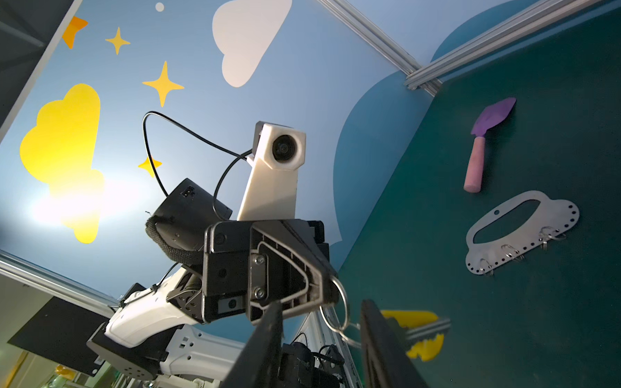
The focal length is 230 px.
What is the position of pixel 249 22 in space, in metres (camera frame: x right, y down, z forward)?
(-0.170, -0.454, 0.635)

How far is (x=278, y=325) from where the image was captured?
0.299 ft

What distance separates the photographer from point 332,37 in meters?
0.676

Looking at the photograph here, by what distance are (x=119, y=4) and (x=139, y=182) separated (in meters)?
0.427

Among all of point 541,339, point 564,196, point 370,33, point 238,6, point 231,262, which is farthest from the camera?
point 370,33

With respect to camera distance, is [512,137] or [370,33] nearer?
[512,137]

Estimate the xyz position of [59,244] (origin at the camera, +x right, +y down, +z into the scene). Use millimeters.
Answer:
(-654, 121, 647)

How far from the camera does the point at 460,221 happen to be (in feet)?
1.360

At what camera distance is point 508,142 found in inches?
15.68

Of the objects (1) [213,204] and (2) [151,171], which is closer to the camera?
(1) [213,204]

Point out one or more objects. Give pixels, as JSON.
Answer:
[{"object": "flat grey D-shaped metal keyring", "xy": [552, 220]}]

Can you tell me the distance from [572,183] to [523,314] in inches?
6.63

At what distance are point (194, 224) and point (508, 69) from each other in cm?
65.5

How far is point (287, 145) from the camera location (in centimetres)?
17.7

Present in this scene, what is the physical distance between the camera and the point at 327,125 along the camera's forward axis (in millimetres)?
714

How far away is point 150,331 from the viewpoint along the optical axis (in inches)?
13.60

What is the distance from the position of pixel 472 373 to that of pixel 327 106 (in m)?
0.634

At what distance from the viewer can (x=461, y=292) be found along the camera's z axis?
359 millimetres
